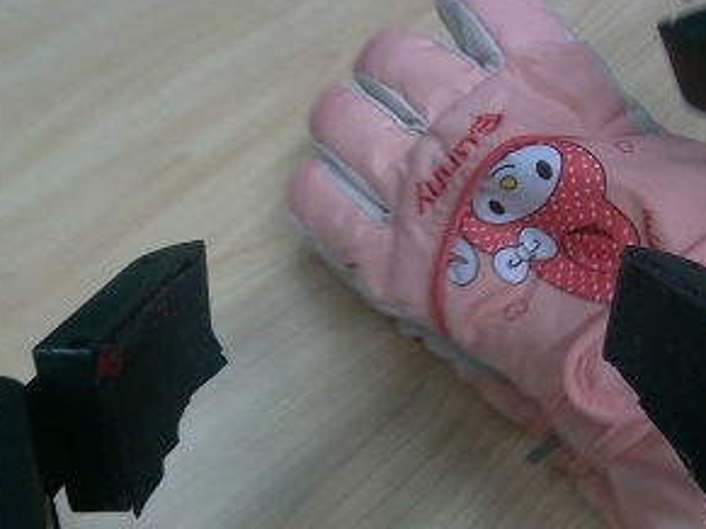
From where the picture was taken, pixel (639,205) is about 11.6 cm away.
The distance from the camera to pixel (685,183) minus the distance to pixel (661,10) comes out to -16.5 cm.
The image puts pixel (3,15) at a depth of 30.8 cm.
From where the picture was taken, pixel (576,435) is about 12.5 cm away.
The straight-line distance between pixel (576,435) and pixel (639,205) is 5.6 cm.
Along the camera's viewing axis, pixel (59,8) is 30.9 cm out.
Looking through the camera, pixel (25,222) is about 23.9 cm away.
